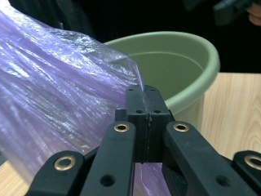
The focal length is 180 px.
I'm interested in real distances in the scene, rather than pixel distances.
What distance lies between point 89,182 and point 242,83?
49.3 cm

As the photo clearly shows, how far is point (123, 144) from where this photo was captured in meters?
0.063

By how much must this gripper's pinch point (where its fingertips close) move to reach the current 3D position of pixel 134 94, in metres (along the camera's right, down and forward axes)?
(-0.005, -0.008, -0.014)

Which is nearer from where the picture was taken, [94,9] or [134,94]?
[134,94]

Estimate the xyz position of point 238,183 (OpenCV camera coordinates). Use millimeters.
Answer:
(28, 22, 46)

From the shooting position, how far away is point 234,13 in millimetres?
198

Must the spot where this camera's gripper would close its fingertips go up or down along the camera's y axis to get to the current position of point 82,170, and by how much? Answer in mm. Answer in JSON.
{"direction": "down", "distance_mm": 17}

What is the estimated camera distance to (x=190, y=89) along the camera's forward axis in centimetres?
16.2

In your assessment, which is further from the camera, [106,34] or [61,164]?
[106,34]

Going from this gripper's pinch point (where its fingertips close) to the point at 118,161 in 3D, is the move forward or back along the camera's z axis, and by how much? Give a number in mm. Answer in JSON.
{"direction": "back", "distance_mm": 58}

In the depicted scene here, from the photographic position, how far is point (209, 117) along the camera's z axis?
37.7 centimetres

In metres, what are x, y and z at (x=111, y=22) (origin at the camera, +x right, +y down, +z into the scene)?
(-0.118, -0.465, 1.081)

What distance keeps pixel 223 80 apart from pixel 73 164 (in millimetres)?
495

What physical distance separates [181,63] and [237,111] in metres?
0.202

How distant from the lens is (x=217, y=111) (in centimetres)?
38.4

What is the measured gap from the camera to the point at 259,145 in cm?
29.8

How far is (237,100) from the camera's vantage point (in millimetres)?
395

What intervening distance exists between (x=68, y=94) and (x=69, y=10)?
1.357 metres

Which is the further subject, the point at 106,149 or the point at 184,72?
the point at 184,72

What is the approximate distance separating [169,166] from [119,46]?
262 mm

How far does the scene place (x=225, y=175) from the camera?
0.049 metres

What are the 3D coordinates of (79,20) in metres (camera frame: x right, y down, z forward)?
(-0.377, -0.576, 1.289)

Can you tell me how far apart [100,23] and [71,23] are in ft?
0.758

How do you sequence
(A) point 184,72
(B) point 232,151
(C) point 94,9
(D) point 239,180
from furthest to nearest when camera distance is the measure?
(C) point 94,9 > (B) point 232,151 > (A) point 184,72 > (D) point 239,180

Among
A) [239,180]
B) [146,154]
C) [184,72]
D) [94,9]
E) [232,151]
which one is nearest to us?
[239,180]

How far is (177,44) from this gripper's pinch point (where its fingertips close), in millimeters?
179

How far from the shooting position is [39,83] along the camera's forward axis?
127 mm
